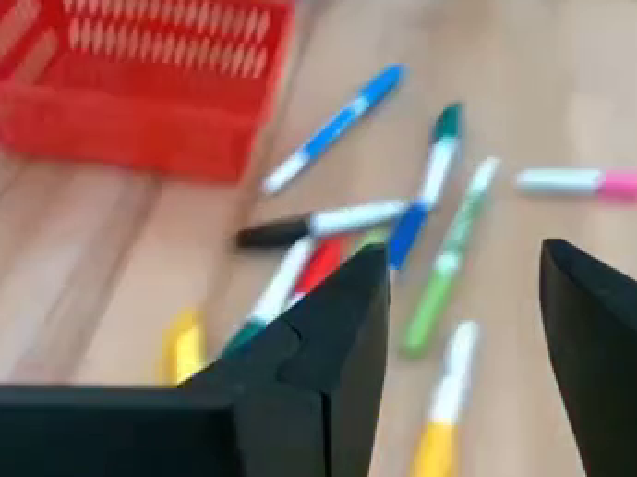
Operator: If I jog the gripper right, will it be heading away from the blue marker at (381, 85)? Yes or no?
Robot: yes
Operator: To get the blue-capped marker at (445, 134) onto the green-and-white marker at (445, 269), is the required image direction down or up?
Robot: down
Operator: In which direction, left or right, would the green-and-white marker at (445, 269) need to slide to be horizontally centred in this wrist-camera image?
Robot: left
